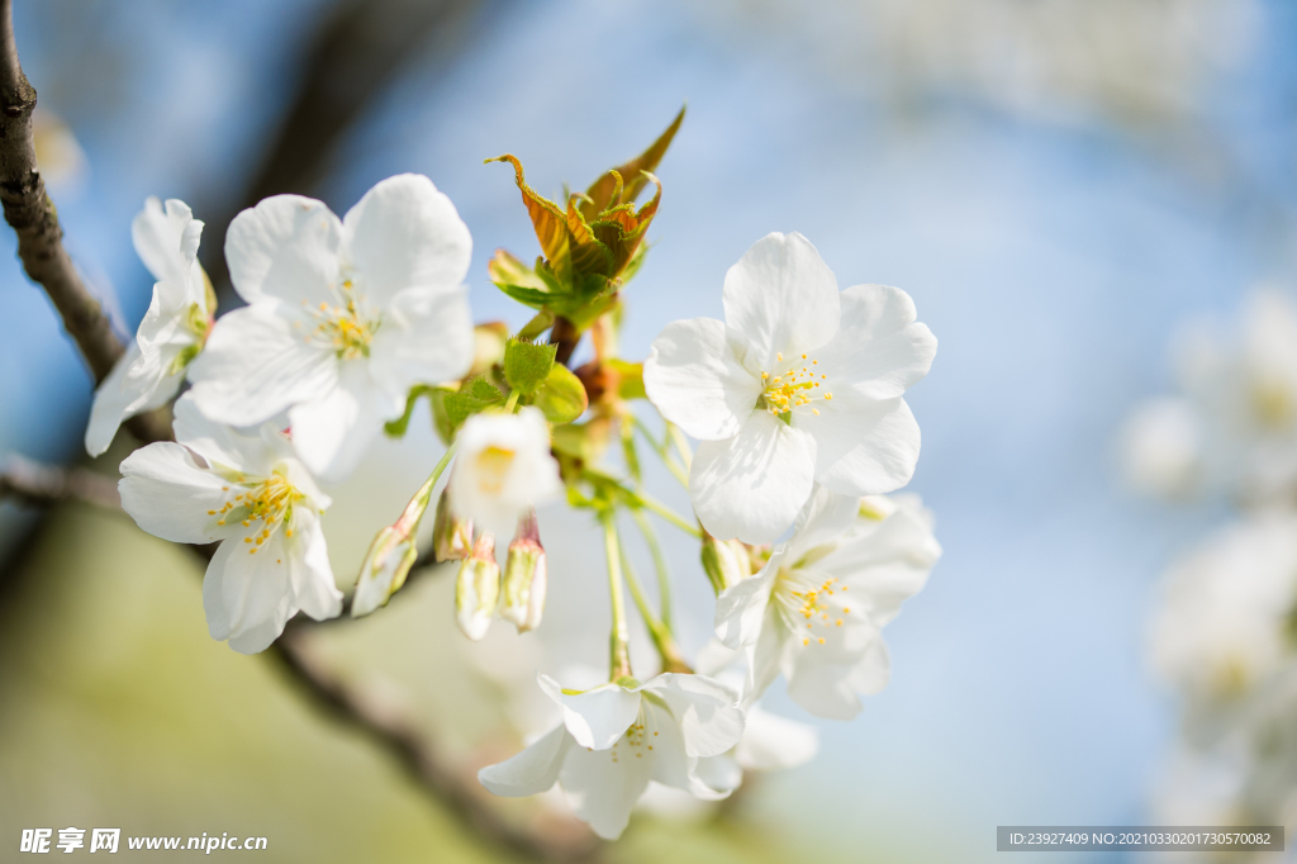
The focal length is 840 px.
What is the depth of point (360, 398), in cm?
9.2
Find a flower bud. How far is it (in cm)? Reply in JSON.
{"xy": [525, 577], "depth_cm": 9.4}
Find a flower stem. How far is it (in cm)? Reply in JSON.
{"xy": [617, 603], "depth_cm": 11.5}
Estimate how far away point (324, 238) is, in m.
0.097
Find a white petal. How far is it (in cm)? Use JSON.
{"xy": [259, 368], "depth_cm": 9.3}
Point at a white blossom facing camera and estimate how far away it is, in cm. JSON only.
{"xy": [792, 390], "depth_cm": 10.9}
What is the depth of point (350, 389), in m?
0.093
